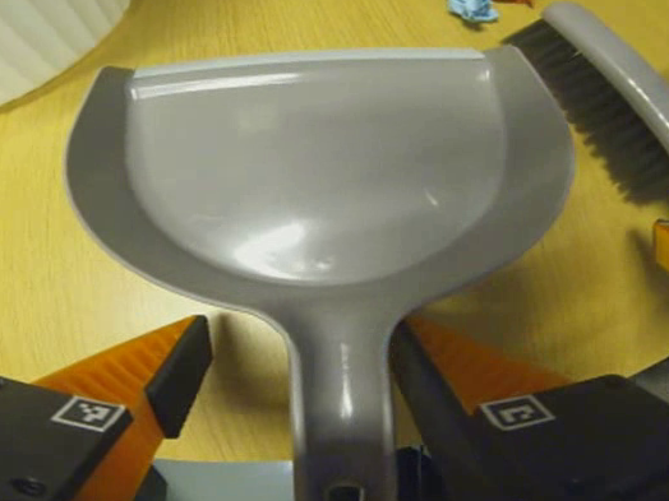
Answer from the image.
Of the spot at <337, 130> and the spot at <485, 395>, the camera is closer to the spot at <485, 395>.
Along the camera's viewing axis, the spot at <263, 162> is 16.6 cm out.
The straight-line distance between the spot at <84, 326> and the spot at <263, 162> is 11.6 cm.
